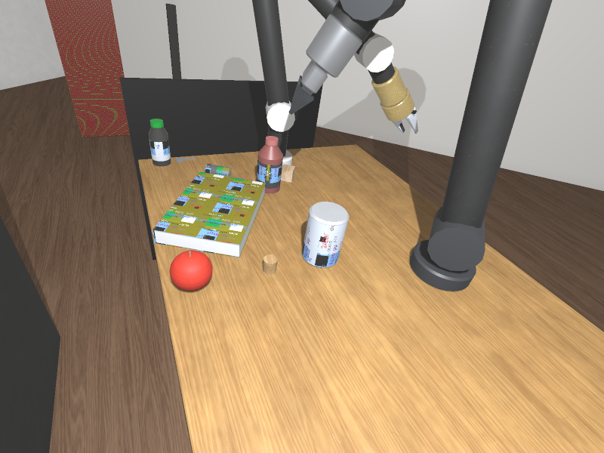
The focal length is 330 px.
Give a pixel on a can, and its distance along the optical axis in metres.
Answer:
(325, 234), 0.591 metres

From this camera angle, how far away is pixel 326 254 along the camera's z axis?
619mm

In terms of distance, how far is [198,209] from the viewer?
0.687m

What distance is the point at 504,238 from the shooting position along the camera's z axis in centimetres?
201.3

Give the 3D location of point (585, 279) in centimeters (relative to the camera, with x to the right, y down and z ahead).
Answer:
(152.8, 28.7, 178.5)

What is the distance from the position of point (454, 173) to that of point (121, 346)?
1.167 meters

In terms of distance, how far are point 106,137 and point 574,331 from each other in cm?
274.8

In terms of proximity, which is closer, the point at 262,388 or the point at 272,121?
the point at 262,388

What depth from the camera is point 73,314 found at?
1.214m

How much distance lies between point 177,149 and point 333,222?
0.887m

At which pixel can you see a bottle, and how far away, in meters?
[159, 143], 0.841 meters

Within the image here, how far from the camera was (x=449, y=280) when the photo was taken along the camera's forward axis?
2.024 ft

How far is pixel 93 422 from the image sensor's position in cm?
94.5

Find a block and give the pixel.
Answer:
(288,173)

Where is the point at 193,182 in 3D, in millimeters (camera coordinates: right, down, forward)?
(-252, -103, 771)

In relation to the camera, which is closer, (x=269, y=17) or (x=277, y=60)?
(x=269, y=17)

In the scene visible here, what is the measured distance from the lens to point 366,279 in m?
0.633

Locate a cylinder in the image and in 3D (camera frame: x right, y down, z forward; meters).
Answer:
(269, 264), at (-0.058, 0.069, 0.596)

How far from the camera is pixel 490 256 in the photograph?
0.747m

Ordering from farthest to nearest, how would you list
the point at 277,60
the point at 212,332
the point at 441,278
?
the point at 277,60 > the point at 441,278 > the point at 212,332

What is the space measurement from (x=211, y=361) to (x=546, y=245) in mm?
2229
